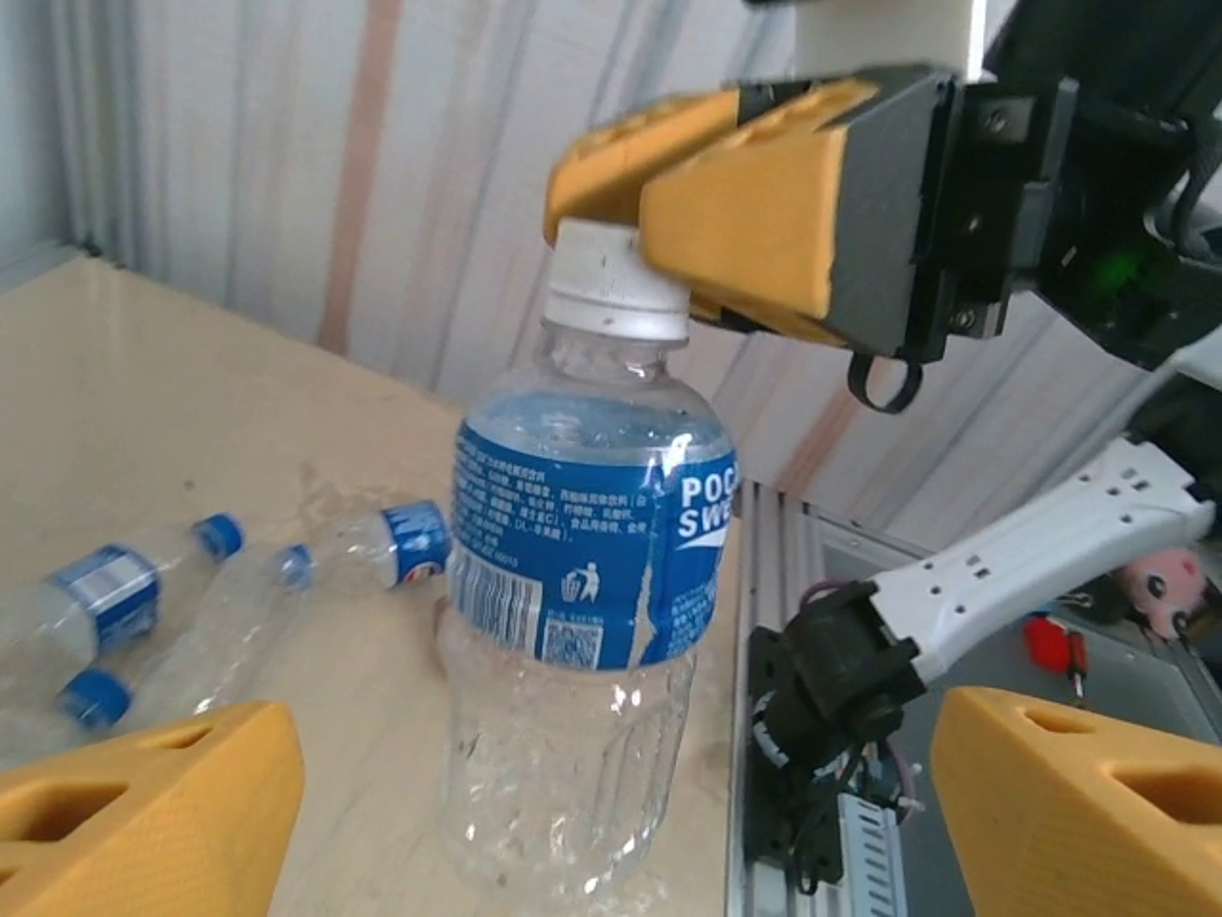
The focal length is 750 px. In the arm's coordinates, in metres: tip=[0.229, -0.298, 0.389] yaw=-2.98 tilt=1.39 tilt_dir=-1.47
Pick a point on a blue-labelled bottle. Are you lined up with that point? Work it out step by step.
Blue-labelled bottle: at (594, 554)
Spot straight below the gripper: below the image
Offset right in the image ≈ 0.005 m
Offset up in the image ≈ 0.054 m
Image right, in the arm's axes = (cos(yaw), sin(yaw)) = (cos(-2.98), sin(-2.98)) = (-0.987, -0.161)
Image up, in the arm's axes = (-sin(yaw), cos(yaw)) = (0.161, -0.987)
Move = offset right × image right + offset up × image up = 0.005 × (-0.987, -0.161) + 0.054 × (0.161, -0.987) = (0.004, -0.054) m
Target = tip + move = (0.229, -0.298) + (0.004, -0.054) = (0.233, -0.352) m
Length of the move = √(0.004² + (-0.054)²) = 0.054 m
Lined up (within 0.02 m)? 0.054 ≥ 0.02, so no
